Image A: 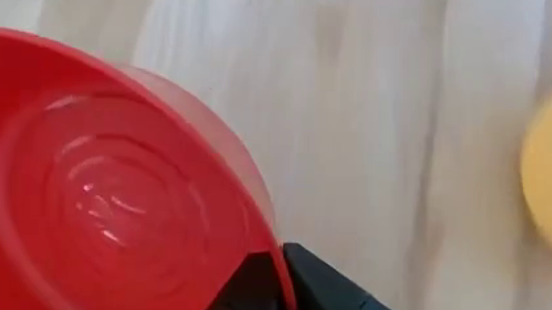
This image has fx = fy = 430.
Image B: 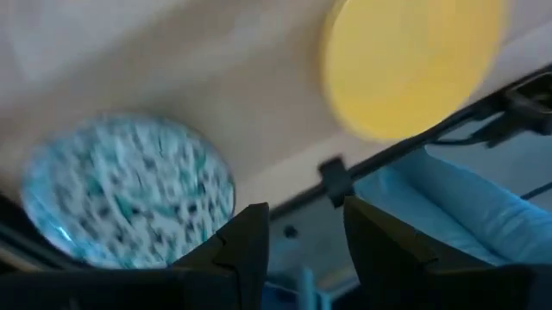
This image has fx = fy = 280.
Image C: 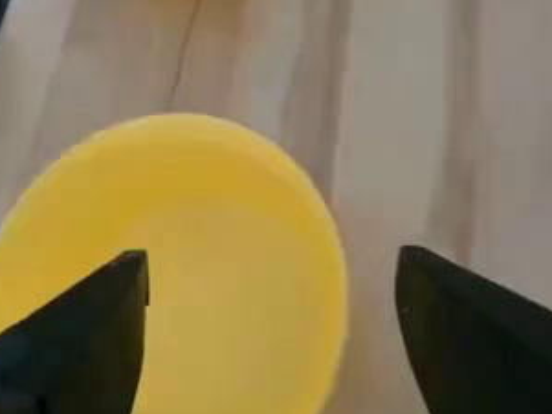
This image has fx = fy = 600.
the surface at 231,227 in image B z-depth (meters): 0.079
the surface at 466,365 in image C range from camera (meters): 0.086
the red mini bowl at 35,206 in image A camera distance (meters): 0.122
